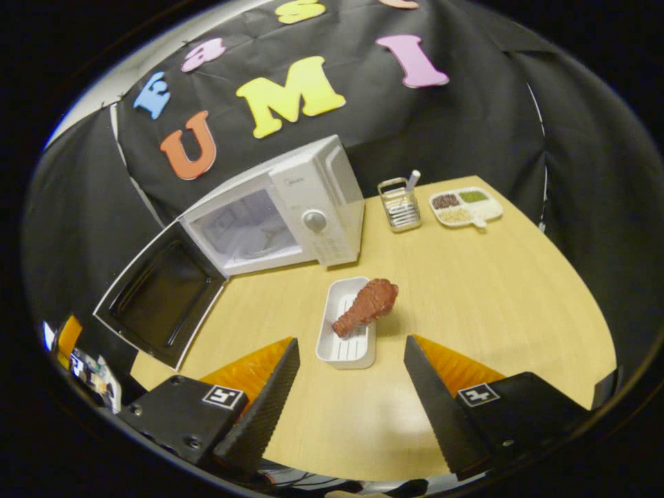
Depth to the table at (487,290), please. [inches] Roughly is fine.
Answer: 11
Depth to the brown chicken drumstick at (368,304), please. [inches] Roughly is fine.
Answer: 10
Depth to the small white tray at (347,351), please. [inches] Roughly is fine.
Answer: 11
Depth to pixel (173,317), please. [inches] Roughly is fine.
Answer: 16
Depth to the white microwave at (307,200), please. [inches] Roughly is fine.
Answer: 14
Depth to pixel (481,297), please. [inches] Roughly is fine.
Answer: 10
Which is farther out, pixel (419,368) or pixel (466,351)?
Answer: pixel (466,351)
